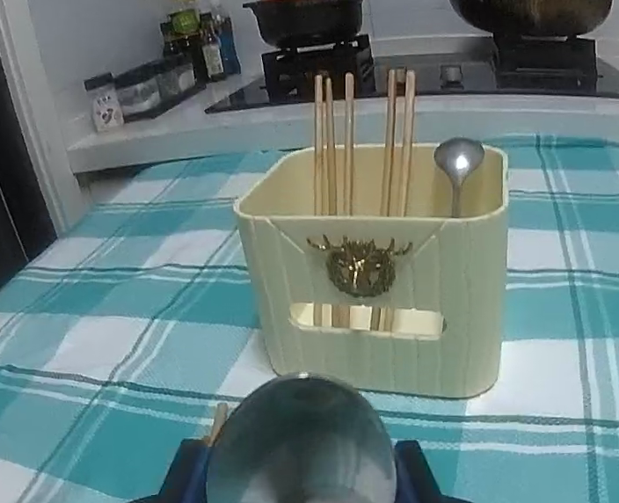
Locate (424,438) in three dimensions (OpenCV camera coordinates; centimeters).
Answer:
(6.8, 10.8, 29.7)

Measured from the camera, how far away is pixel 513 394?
1.032 ft

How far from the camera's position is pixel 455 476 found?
269 millimetres

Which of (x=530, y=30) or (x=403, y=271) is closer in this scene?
(x=403, y=271)

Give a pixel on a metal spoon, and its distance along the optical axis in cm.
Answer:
(302,484), 9.4 cm

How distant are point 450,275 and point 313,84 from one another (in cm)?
74.2

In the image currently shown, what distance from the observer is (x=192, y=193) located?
723 mm

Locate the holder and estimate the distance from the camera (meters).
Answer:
[375, 282], 0.295 meters

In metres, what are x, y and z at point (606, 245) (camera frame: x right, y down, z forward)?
(0.276, -0.011, 0.451)

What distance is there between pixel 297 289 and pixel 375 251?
0.06 m

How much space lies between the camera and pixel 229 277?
1.642 feet

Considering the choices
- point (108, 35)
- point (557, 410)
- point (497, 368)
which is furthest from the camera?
point (108, 35)

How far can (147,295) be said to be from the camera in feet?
1.62

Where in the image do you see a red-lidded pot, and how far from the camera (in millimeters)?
[307,10], 915 millimeters

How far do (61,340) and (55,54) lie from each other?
25.55 inches

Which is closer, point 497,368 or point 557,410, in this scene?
point 557,410

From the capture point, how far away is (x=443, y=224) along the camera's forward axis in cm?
26.9

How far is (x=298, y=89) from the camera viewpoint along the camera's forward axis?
3.117 feet

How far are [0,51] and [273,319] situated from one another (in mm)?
757

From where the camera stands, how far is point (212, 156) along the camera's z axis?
32.84 inches
